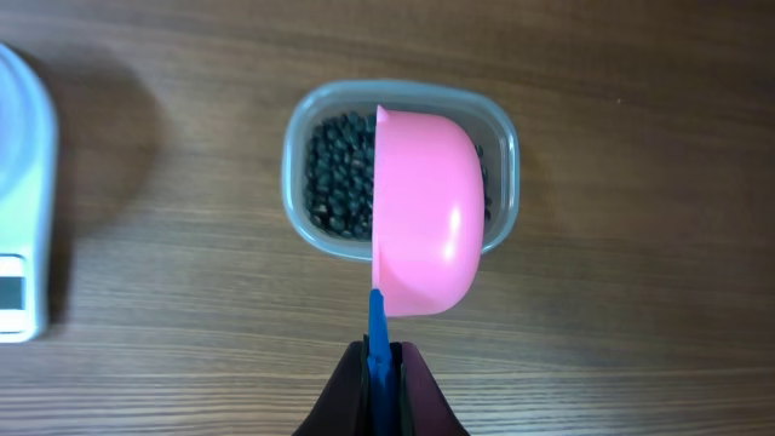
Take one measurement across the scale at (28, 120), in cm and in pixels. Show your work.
Actual size ≈ 19.3 cm
Edge pixels: (28, 67), (28, 339)
Size in the image = 339 − 67 = 272 px
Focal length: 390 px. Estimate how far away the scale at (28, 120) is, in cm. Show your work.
Distance from the camera = focal length × actual size ÷ size in the image = 390 × 19.3 ÷ 272 = 27.7 cm
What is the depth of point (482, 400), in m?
0.338
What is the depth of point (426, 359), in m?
0.332
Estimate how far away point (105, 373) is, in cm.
29.3
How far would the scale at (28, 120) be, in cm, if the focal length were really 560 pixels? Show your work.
Distance from the camera = focal length × actual size ÷ size in the image = 560 × 19.3 ÷ 272 = 39.7 cm
